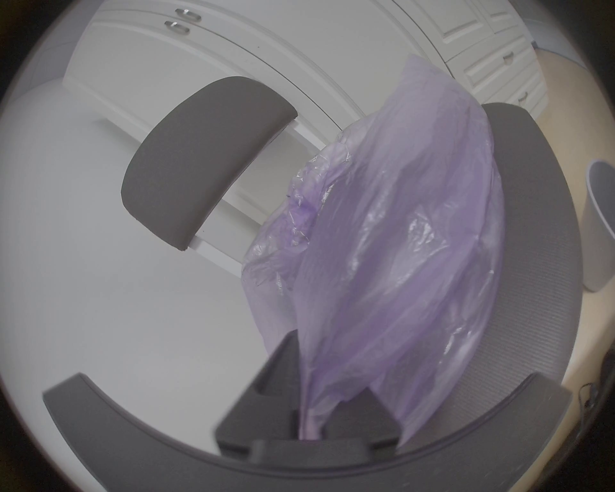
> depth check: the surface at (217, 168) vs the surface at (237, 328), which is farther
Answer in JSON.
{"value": "surface at (237, 328)"}
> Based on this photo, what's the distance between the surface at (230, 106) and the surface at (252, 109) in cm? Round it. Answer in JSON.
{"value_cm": 4}
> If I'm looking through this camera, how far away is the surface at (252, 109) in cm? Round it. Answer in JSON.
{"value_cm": 27}
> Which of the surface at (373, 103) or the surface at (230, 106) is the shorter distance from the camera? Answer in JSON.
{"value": "surface at (230, 106)"}
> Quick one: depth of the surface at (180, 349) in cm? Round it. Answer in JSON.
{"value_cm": 35}
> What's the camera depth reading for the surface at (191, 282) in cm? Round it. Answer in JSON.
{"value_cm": 49}
